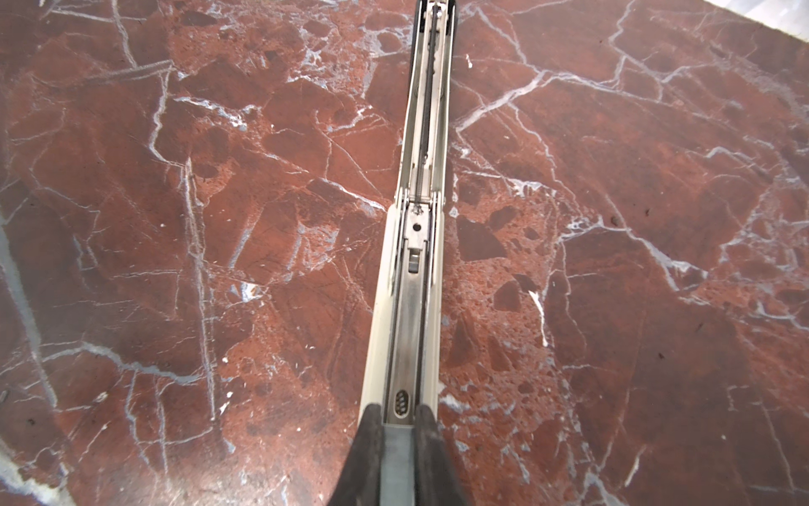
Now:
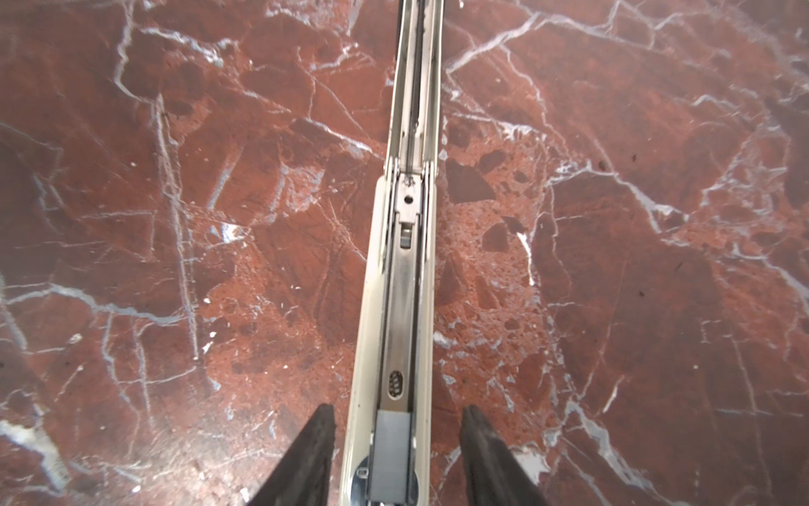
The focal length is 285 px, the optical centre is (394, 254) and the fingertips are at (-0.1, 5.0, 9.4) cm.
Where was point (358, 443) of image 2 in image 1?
out of view
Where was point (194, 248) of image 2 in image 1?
[215, 307]
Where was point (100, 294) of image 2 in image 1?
[126, 353]
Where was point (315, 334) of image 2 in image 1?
[328, 395]
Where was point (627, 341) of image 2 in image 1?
[647, 407]
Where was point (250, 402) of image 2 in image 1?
[264, 465]
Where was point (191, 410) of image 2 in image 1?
[206, 473]
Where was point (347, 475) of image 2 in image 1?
out of view
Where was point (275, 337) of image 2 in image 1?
[289, 398]
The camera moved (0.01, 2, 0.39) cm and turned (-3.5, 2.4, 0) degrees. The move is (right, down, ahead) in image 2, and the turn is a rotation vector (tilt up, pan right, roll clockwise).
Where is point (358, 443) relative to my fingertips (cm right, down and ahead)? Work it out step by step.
Same point in image 1: out of view, so can't triangulate
Estimated depth ≈ 10.3 cm
Right of the camera ≈ -1.3 cm
Down from the camera ≈ 6.4 cm
From the fingertips = (right, down, depth) - fingertips = (-1.3, 6.4, 10.3) - (-0.1, 5.0, 9.4) = (-1.2, 1.4, 0.9) cm
Would closing now pinch that exact spot? maybe
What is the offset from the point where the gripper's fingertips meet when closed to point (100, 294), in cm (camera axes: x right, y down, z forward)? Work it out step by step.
Same point in image 1: (126, 353)
Lens distortion: small, but non-square pixels can throw off triangulation
Estimated depth ≈ 13.6 cm
Right of the camera = (x - centre x) · depth / focal length = (100 - 394) · 13.6 / 285 = -14.0 cm
Down from the camera = (y - centre y) · depth / focal length = (294 - 254) · 13.6 / 285 = 1.9 cm
From the fingertips = (right, down, depth) - fingertips = (-14.0, 1.9, 13.6) - (-0.1, 5.0, 9.4) = (-13.9, -3.1, 4.2) cm
Would closing now pinch that exact spot? no
